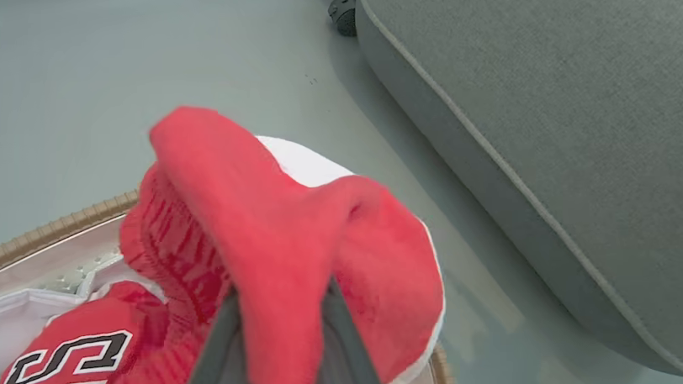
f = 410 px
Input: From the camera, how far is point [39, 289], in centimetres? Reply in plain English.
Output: From the viewpoint of this photo, point [39, 289] is 22.3 centimetres away.
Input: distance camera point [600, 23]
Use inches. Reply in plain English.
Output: Measured from the camera, point [600, 23] is 13.5 inches away.
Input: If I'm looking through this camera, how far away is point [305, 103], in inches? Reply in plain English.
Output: From where the picture was taken, point [305, 103] is about 21.3 inches away.
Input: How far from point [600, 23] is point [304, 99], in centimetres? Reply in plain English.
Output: Going straight from point [304, 99] to point [600, 23] covers 31.5 centimetres.
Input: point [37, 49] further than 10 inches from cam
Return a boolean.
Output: true
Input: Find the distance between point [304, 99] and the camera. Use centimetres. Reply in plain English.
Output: The distance between the lens and point [304, 99] is 54.3 centimetres.
